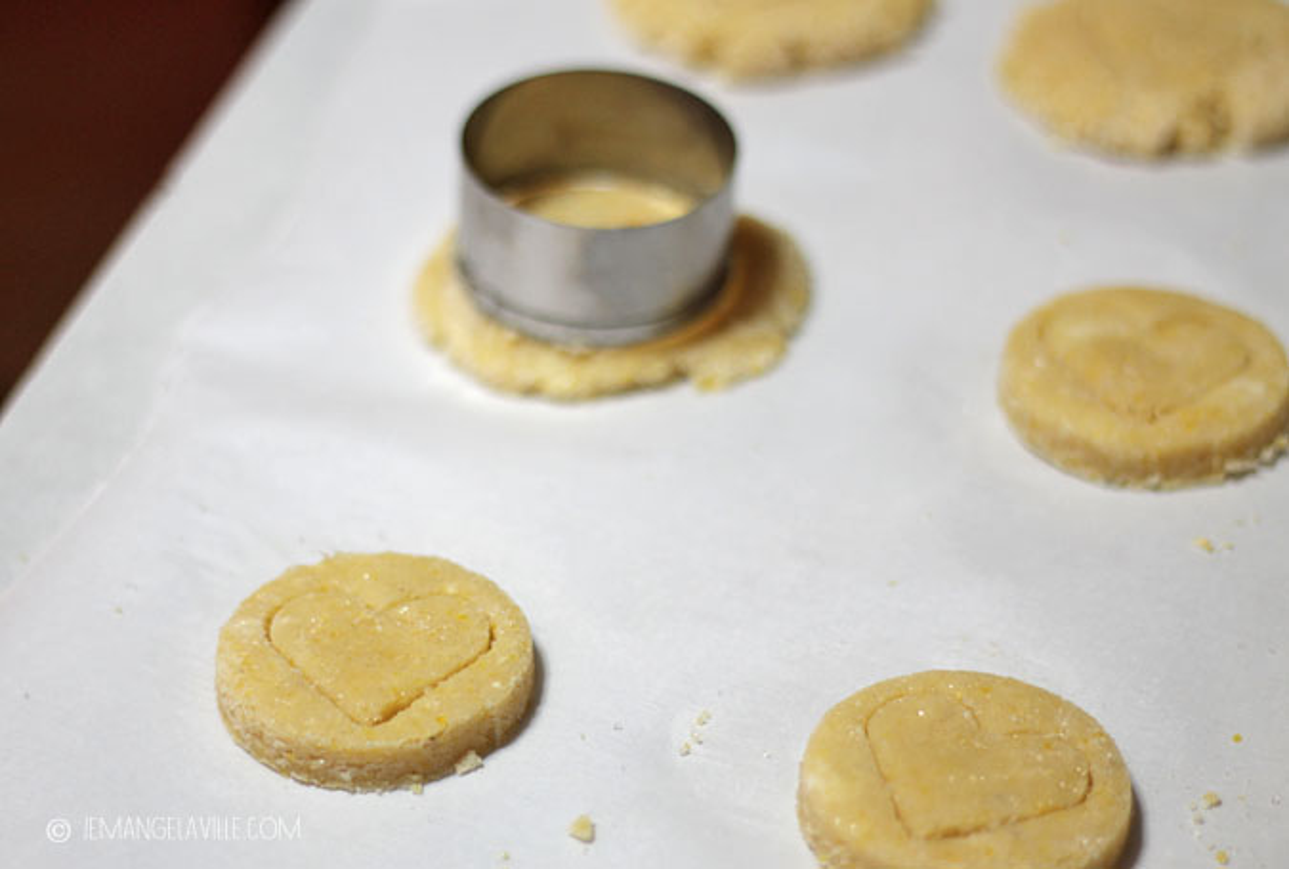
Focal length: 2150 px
Compared to 6.3 inches, is the metal cookie cutter at column 594, row 254 wider? True or false? -> false
how long the cookie dough round at column 644, row 363 is in inches? -> 3.4 inches
How long does the heart imprint on cookie at column 969, row 768 measure from end to end in inches? -> 1.6 inches
